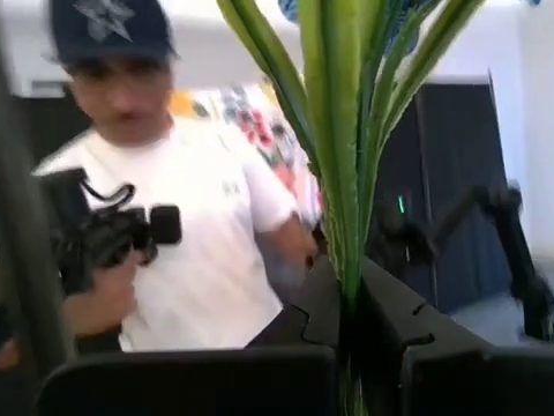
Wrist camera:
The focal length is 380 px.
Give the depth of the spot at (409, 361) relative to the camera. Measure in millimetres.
approx. 55 mm
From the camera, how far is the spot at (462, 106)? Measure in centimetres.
approx. 247.2 cm
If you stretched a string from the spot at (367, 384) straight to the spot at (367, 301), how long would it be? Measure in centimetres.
approx. 2.0 cm
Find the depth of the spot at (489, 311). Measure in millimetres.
approx. 2664 mm
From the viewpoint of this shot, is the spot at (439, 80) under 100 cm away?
no
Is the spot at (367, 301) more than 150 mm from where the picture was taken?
no
